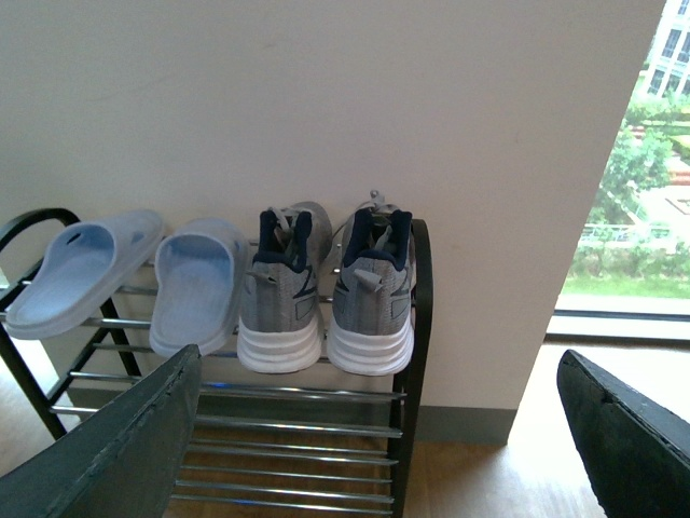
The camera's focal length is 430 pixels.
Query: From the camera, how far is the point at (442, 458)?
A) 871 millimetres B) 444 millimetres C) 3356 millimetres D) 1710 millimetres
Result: A
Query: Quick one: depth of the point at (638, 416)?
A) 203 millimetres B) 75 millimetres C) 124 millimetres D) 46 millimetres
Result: B
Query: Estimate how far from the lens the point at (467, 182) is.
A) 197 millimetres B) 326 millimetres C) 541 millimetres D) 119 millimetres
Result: C
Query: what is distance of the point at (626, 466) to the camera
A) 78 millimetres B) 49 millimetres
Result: A
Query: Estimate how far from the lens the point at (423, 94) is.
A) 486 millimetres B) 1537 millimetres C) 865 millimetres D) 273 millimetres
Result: A
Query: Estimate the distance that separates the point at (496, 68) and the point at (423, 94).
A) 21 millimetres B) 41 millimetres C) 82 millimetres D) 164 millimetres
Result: C
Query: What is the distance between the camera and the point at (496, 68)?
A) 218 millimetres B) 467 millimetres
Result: B
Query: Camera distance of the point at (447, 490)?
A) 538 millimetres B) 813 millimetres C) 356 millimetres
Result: B
